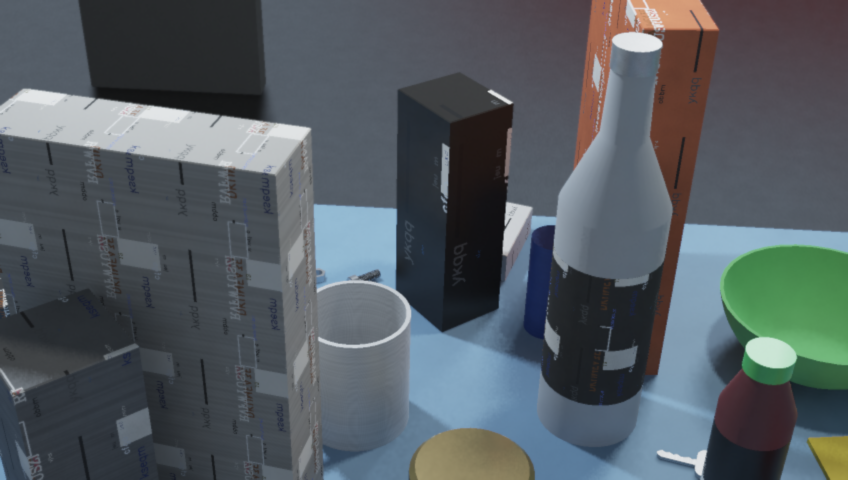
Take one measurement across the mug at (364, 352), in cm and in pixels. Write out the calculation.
Real span ≈ 12.3 cm
Endpoints: (364, 281), (364, 450)
Span in the image = 450 - 281 = 169 px
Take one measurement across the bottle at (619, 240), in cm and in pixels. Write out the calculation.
Real span ≈ 7.4 cm
Endpoints: (555, 230), (665, 248)
Span in the image = √((665 - 555)² + (248 - 230)²) = 111 px
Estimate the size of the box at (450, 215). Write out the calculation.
Real span ≈ 21.2 cm
Endpoints: (445, 330), (457, 73)
Span in the image = √((457 - 445)² + (330 - 73)²) = 257 px
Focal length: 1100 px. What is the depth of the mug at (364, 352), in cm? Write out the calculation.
Depth = focal length · real span / span in the image = 1100 · 12.3 / 169 = 80.1 cm
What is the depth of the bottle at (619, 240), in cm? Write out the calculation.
Depth = focal length · real span / span in the image = 1100 · 7.4 / 111 = 73.3 cm
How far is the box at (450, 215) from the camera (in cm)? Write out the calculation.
Depth = focal length · real span / span in the image = 1100 · 21.2 / 257 = 90.7 cm
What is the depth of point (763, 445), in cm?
68.2
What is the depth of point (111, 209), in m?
0.614
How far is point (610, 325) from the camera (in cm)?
74.7
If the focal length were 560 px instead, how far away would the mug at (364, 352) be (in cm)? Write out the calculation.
Depth = focal length · real span / span in the image = 560 · 12.3 / 169 = 40.8 cm
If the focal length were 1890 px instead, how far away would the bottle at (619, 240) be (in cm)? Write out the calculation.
Depth = focal length · real span / span in the image = 1890 · 7.4 / 111 = 126.0 cm
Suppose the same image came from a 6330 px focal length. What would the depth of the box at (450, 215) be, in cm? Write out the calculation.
Depth = focal length · real span / span in the image = 6330 · 21.2 / 257 = 522.2 cm
